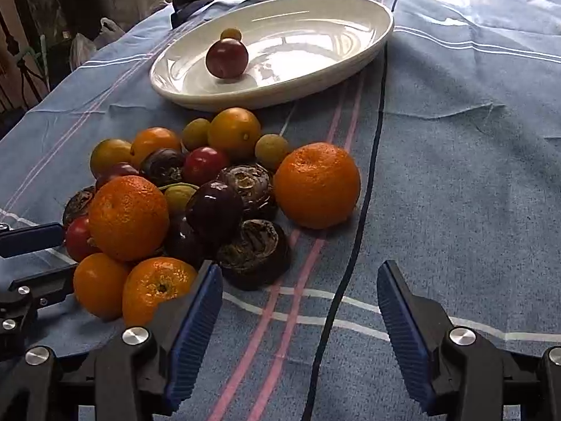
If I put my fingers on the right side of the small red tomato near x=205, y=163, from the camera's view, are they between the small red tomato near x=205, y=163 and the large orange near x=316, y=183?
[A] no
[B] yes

B

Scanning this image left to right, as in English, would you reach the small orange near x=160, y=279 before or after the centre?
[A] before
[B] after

A

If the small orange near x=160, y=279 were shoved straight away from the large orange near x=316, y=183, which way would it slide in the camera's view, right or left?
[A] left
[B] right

A

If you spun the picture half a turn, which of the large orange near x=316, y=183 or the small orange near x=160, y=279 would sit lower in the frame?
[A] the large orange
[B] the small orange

A

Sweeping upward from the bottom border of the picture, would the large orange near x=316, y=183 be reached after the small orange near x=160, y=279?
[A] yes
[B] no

A

